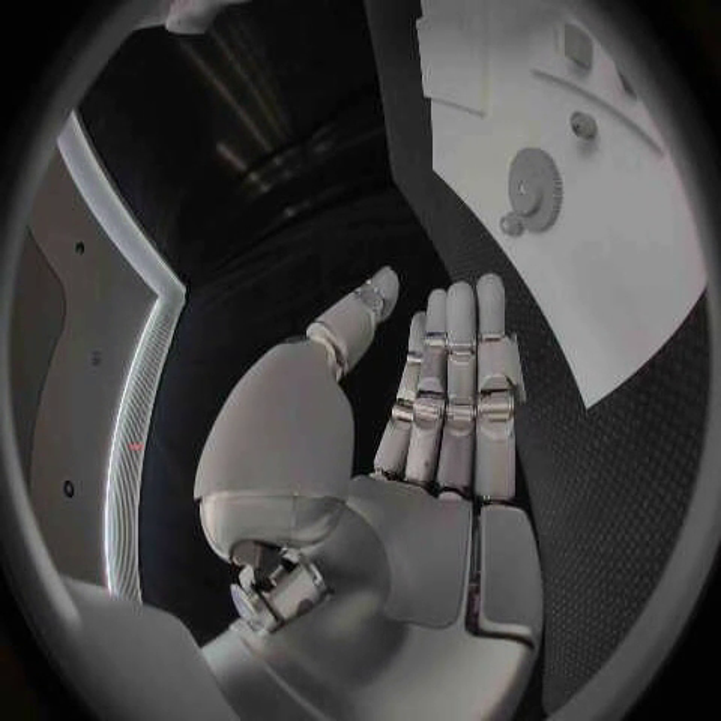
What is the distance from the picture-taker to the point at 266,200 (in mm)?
1272

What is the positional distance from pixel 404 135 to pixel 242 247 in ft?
5.473

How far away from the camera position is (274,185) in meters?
1.197

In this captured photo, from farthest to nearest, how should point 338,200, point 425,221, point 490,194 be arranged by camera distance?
point 338,200, point 425,221, point 490,194

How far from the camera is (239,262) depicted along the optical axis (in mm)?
1563

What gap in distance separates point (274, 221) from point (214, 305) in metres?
0.758

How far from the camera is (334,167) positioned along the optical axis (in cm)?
118.2

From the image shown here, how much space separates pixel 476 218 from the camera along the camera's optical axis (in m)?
0.243

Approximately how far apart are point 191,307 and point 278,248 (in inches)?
41.48

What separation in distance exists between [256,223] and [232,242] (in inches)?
11.30

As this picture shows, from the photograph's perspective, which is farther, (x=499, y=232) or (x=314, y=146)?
(x=314, y=146)

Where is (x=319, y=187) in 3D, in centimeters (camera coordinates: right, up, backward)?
(-32.7, 101.7, -127.8)

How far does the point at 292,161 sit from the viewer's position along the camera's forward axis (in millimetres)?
1093

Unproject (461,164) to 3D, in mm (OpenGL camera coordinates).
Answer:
(139, 224, -222)

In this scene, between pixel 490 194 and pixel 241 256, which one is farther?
pixel 241 256

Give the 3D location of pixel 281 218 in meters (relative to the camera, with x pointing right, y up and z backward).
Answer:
(-0.658, 0.915, -1.422)

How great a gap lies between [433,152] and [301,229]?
141.3cm

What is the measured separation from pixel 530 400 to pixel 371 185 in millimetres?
1425

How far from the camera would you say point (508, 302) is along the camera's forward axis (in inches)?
8.97

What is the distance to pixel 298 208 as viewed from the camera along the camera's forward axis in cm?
138.6

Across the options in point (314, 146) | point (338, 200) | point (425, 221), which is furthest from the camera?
point (338, 200)

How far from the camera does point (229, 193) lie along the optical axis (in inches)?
44.60

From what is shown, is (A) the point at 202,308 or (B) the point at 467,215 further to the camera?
(A) the point at 202,308
